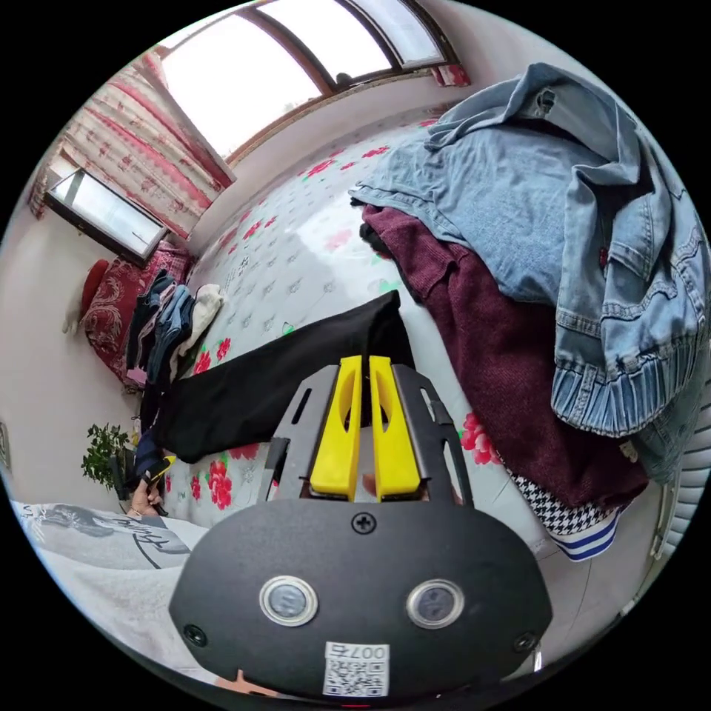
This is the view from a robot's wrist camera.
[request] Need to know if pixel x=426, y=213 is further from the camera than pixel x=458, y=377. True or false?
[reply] True
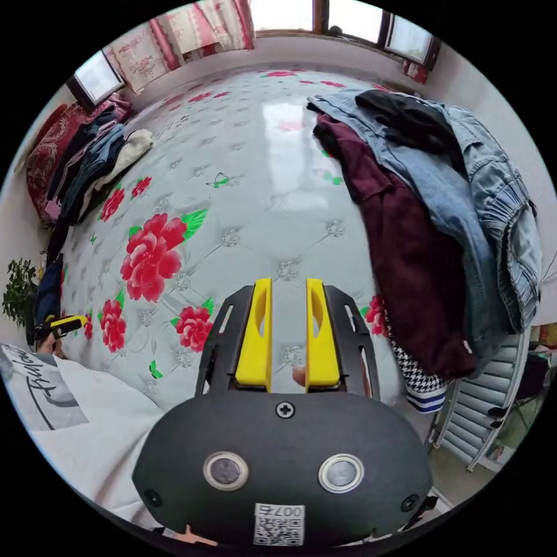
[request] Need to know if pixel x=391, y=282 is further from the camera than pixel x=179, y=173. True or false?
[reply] False
